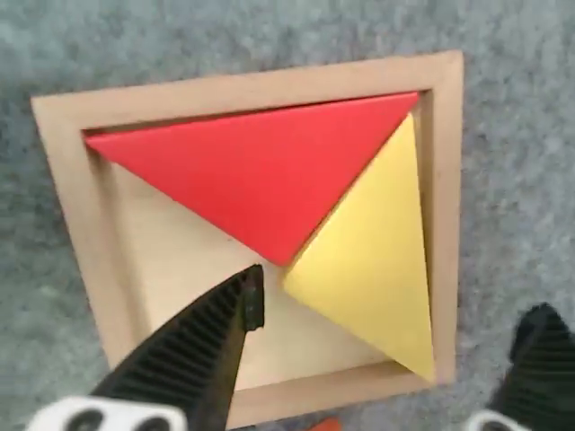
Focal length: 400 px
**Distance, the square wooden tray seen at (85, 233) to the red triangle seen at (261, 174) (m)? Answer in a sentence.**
The distance is about 0.054 m.

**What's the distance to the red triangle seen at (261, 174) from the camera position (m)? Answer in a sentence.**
I'd say 0.120 m.

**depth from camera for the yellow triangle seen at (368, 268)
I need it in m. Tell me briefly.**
0.136 m, roughly.

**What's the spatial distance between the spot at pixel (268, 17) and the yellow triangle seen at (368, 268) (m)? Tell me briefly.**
roughly 0.084 m

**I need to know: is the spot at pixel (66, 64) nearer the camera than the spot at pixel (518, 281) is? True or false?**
true

